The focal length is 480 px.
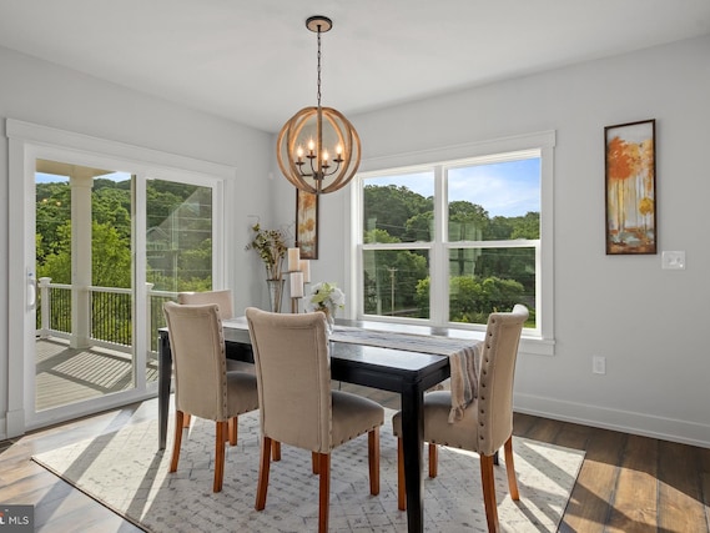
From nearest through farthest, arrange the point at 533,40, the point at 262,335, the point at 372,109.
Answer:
1. the point at 262,335
2. the point at 533,40
3. the point at 372,109

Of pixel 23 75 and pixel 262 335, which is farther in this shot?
pixel 23 75

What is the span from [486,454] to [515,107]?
275 cm

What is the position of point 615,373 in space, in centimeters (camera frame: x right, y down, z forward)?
(181, 75, 336)

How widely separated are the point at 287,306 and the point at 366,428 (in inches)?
117

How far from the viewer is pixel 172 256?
171 inches

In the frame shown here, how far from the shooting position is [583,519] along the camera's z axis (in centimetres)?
219

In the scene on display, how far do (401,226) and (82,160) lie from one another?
2.70 m

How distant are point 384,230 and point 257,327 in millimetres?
2667

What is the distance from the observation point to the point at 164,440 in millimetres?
2947

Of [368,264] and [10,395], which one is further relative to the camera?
[368,264]

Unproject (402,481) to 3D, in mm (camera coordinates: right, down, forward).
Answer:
(225, 1022, 2285)

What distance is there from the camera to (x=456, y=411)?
211 centimetres

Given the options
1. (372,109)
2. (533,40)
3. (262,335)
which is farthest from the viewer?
(372,109)

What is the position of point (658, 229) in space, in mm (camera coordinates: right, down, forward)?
(1996, -247, 3191)

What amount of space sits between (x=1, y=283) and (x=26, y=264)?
0.69 ft

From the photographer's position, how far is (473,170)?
13.5 ft

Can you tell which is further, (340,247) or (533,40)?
(340,247)

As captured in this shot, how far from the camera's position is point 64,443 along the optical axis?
9.95ft

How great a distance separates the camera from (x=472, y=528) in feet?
6.91

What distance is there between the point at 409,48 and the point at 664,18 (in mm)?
1485

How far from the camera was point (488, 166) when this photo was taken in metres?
4.04

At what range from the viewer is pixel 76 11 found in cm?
268
